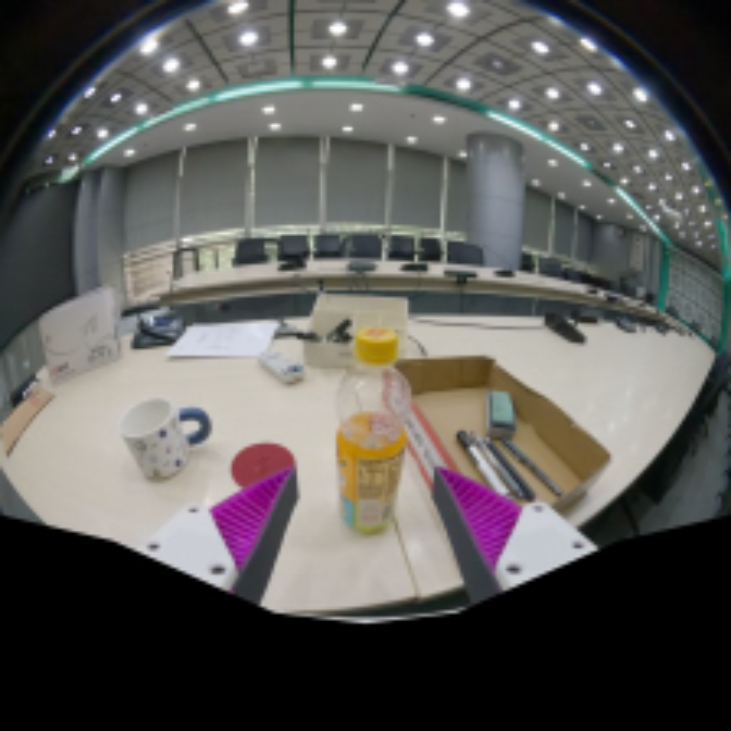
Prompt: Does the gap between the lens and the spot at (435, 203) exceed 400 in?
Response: No.

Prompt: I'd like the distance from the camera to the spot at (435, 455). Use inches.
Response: 12 in.

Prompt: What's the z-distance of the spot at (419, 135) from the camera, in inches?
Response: 151 in.

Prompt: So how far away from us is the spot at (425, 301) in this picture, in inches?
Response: 131 in.

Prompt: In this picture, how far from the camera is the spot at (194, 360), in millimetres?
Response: 621 mm.

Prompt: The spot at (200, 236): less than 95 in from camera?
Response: No.

